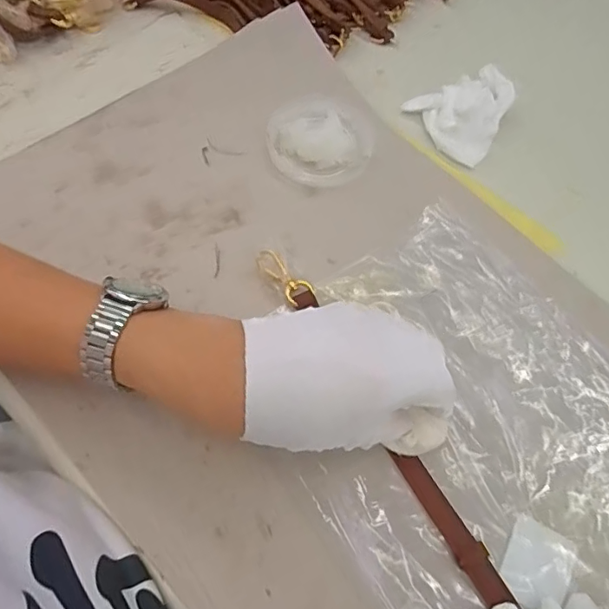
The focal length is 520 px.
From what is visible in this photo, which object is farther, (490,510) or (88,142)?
(88,142)

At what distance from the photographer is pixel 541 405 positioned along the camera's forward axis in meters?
0.380

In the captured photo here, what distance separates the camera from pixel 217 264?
16.89 inches

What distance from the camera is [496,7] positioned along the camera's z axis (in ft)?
2.049

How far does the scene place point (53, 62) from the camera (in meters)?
0.543

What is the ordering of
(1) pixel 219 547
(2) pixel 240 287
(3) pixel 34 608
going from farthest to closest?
(2) pixel 240 287, (1) pixel 219 547, (3) pixel 34 608

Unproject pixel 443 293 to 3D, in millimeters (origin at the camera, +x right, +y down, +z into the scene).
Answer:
(114, -9, 421)

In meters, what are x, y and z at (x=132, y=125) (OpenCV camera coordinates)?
(-0.158, -0.165, 0.474)

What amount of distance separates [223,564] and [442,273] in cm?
27.1

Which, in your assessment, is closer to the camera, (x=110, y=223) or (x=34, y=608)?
(x=34, y=608)

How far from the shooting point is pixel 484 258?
435 mm

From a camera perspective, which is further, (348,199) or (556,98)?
(556,98)

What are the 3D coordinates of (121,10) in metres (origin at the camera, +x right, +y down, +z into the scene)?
(-0.211, -0.339, 0.595)

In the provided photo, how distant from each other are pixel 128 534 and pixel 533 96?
563 millimetres

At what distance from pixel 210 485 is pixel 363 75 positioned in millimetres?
443

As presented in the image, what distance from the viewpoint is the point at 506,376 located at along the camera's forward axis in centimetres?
39.0

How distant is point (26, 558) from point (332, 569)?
0.172m

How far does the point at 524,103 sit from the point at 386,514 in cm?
44.6

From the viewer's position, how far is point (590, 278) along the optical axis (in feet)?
1.438

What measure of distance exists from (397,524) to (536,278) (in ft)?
0.764

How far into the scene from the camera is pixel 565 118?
541mm

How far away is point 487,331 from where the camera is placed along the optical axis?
408mm

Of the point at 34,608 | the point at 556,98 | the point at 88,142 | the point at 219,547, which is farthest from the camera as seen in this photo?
the point at 556,98
